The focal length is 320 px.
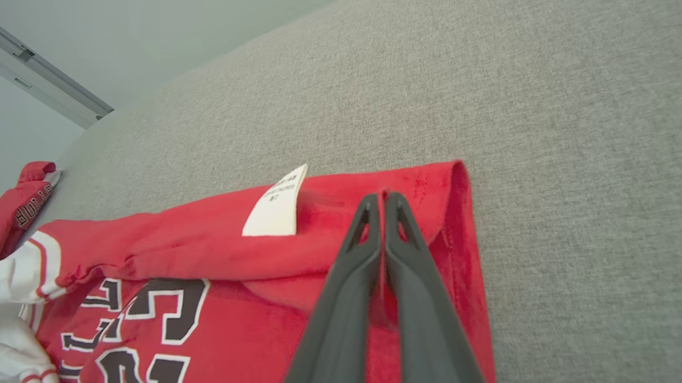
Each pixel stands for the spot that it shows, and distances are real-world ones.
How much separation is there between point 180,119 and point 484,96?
12.65 inches

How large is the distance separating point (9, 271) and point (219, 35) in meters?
0.736

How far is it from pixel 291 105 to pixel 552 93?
184 millimetres

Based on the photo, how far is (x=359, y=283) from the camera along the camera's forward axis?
7.3cm

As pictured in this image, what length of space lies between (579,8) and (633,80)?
0.220 feet

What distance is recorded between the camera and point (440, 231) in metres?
0.133

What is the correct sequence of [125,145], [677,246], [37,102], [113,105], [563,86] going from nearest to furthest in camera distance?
[677,246] → [563,86] → [125,145] → [37,102] → [113,105]

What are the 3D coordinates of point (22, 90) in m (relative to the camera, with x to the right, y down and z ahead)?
(-0.837, -0.267, 0.879)

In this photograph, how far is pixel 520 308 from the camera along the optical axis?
0.120 m

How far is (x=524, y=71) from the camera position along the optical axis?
0.167 m

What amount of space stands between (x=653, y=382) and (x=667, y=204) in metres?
0.062

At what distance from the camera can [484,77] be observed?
0.178 metres

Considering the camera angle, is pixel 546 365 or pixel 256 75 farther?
pixel 256 75

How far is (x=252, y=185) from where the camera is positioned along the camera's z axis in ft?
0.761

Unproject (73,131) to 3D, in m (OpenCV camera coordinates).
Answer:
(-0.767, -0.173, 0.972)

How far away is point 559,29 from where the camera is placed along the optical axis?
0.557 ft

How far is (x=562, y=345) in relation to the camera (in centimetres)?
10.9

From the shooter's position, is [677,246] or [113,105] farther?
[113,105]

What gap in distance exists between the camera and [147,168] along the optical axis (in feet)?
1.111

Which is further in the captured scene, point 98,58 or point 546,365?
point 98,58

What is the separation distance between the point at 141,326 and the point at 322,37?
0.894 feet

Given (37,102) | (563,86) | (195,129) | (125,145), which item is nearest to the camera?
(563,86)

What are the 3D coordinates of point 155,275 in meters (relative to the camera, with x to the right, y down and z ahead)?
(-0.107, 0.049, 0.200)
